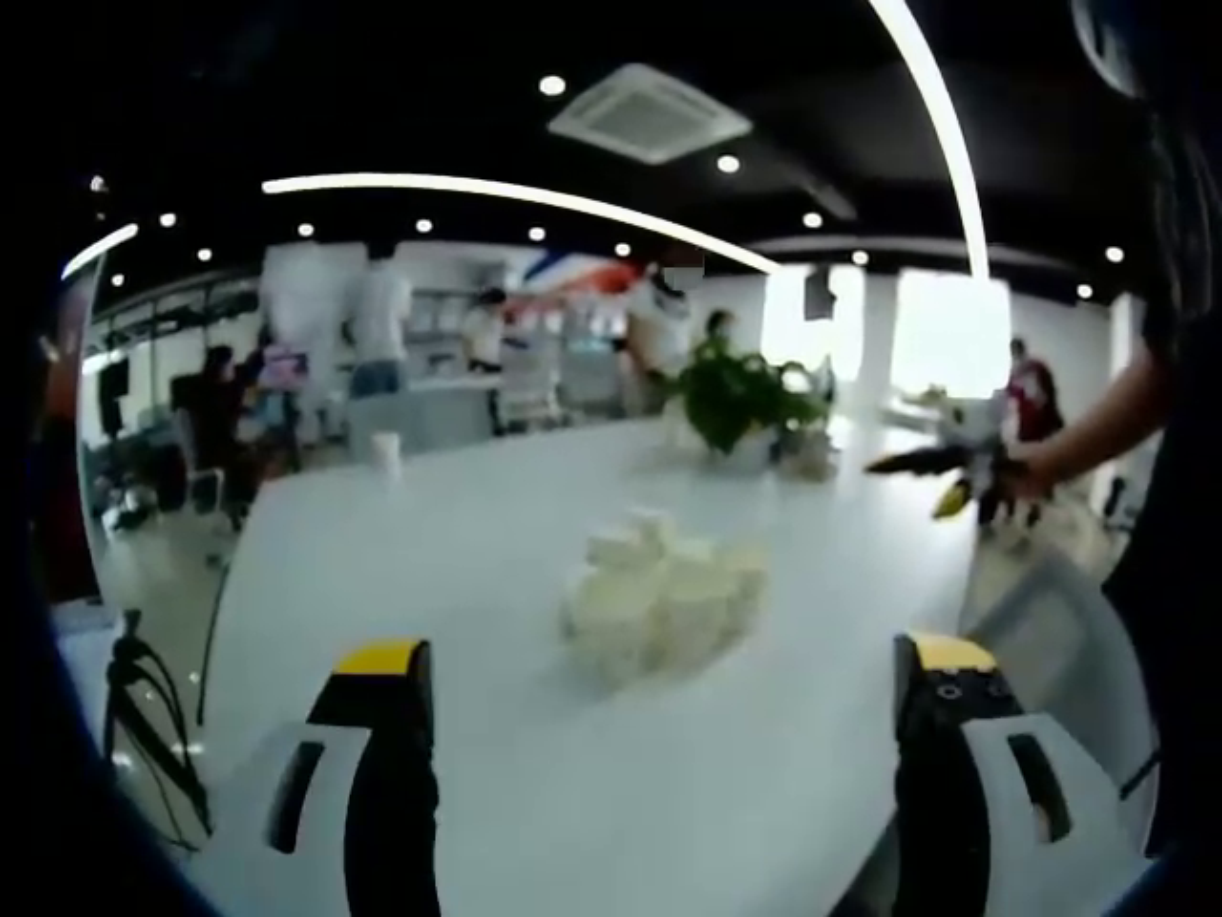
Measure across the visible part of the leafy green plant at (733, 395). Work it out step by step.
Real span: about 27.6 cm
Edge pixels: (689, 420), (793, 363)
Apparent span = sqrt((793 - 689)^2 + (420 - 363)^2) = 119 px
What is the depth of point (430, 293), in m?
4.223
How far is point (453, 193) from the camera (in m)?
3.700
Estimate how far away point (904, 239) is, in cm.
349.2
